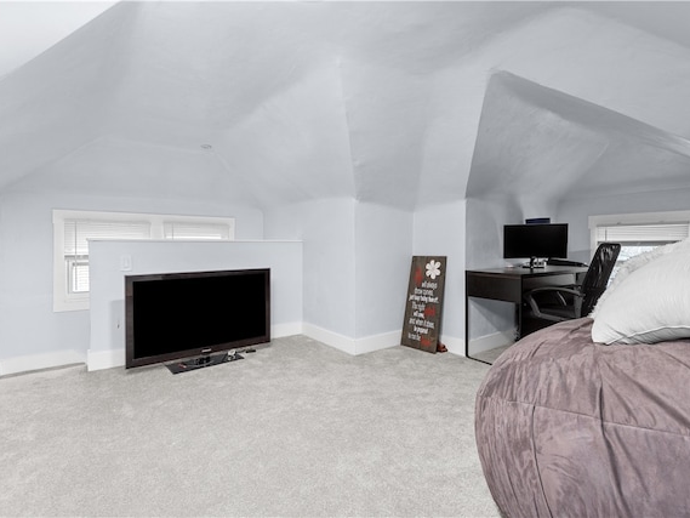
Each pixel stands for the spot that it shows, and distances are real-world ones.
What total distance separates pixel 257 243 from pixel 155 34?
2.25 meters

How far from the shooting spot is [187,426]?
2.21 m

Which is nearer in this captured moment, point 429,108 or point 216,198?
point 429,108

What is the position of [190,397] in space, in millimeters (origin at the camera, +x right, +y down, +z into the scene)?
(-1089, 980, 2636)

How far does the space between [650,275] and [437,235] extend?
2.93 metres

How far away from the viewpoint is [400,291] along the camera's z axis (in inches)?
160

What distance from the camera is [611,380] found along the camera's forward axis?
880mm

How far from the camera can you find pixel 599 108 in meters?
2.65

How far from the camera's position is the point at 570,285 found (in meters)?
3.51

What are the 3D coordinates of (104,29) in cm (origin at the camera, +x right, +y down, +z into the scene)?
(-136, -130, 212)

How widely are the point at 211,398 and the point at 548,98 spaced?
3413 millimetres

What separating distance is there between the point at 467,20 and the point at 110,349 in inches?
150

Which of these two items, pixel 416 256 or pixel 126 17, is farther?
pixel 416 256

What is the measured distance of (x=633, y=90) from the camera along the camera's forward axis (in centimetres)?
219

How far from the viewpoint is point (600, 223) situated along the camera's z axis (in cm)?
456

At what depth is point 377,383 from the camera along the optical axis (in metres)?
2.87

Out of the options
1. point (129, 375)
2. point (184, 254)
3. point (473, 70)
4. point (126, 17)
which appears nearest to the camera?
point (126, 17)

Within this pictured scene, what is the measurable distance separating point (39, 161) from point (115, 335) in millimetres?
1788

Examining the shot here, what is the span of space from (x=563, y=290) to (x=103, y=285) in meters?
3.94

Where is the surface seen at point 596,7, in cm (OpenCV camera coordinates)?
(132, -132, 190)

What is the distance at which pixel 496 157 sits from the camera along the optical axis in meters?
3.43

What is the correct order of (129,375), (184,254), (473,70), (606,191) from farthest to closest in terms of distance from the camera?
(606,191) → (184,254) → (129,375) → (473,70)
